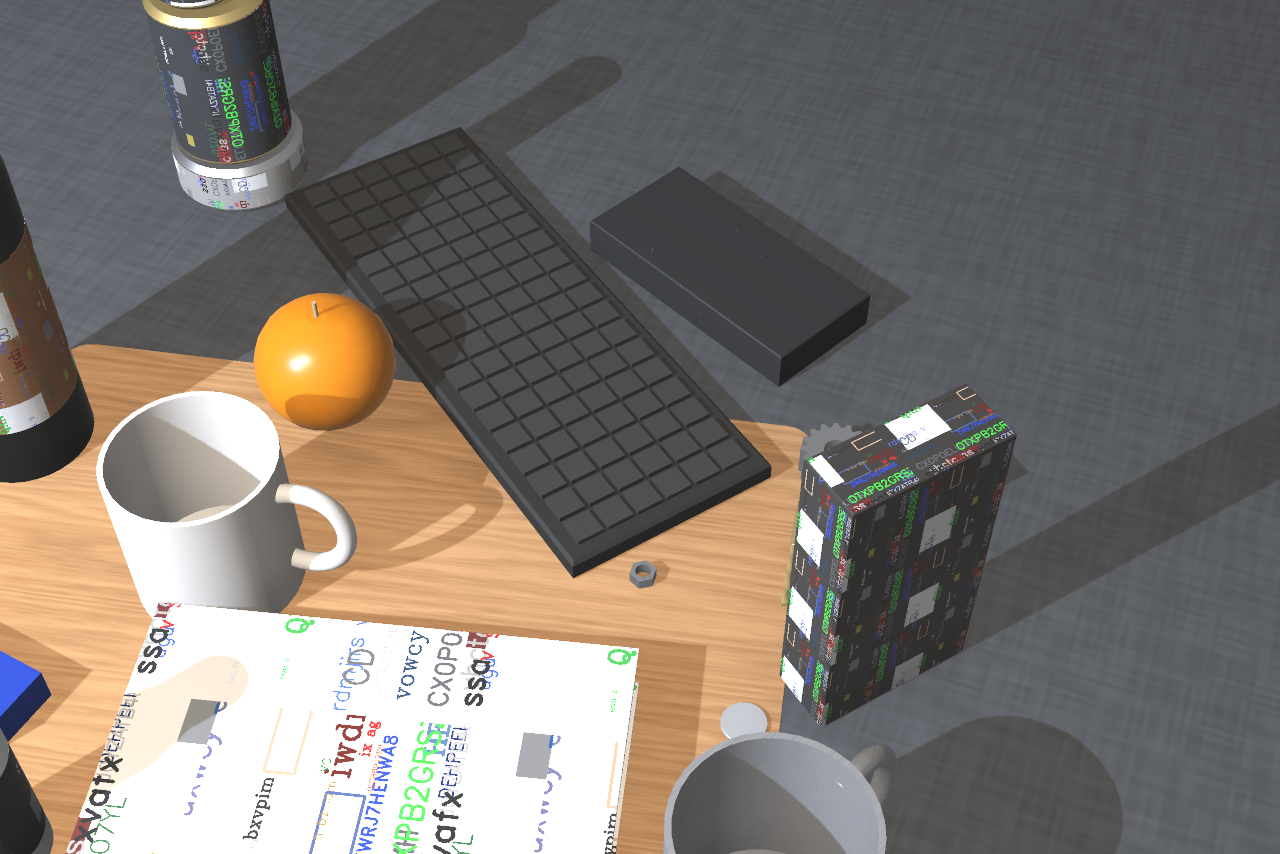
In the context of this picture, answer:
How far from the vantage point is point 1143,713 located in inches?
33.64

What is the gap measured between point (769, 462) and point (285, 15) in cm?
54.8

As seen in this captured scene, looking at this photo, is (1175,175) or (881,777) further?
(1175,175)

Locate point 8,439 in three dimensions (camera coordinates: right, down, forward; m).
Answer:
(-0.345, 0.007, 0.927)

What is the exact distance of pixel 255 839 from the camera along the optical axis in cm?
77.2

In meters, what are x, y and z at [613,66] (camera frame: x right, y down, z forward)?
(-0.019, -0.257, 1.213)

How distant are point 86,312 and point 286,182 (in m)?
0.15

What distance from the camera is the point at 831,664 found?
0.81 metres

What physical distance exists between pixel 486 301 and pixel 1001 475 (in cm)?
37.6

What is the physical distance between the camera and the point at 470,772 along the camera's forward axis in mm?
795

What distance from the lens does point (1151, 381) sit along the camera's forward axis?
1.01 m

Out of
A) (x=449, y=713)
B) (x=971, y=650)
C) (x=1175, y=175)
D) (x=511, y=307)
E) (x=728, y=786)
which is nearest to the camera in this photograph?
(x=728, y=786)

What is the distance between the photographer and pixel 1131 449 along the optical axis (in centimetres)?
97.2

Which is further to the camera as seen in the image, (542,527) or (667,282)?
(667,282)

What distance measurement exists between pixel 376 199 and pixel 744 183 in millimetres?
242

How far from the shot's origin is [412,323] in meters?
1.01

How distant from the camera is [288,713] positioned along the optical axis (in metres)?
0.82
